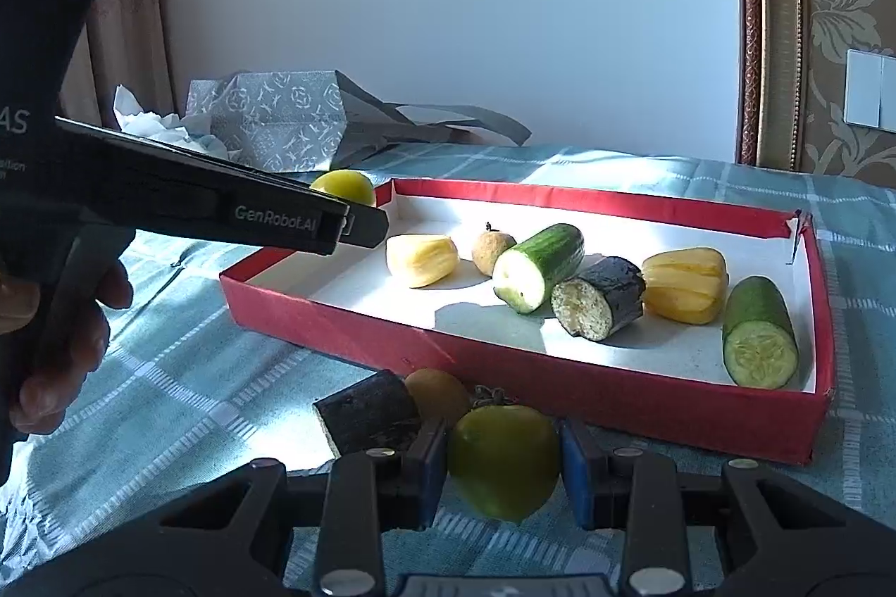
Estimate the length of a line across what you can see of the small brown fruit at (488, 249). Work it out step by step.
Real size ≈ 2.6 cm
Edges: (476, 266), (502, 231)
Apparent size = √((502 - 476)² + (266 - 231)²) = 44 px
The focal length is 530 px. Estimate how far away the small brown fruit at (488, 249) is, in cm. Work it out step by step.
Depth = focal length · real size / apparent size = 530 · 2.6 / 44 = 31.3 cm
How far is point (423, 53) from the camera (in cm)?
77.4
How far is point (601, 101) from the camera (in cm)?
69.1
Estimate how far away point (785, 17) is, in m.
0.468
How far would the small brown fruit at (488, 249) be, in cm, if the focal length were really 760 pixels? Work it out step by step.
Depth = focal length · real size / apparent size = 760 · 2.6 / 44 = 44.9 cm
